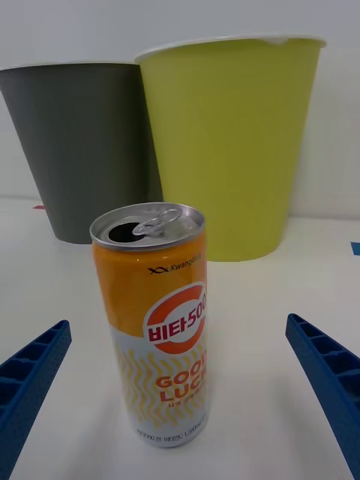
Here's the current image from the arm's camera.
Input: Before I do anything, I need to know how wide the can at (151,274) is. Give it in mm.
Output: 45 mm
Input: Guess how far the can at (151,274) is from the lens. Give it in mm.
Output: 114 mm
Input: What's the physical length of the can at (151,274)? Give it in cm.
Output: 13.6 cm
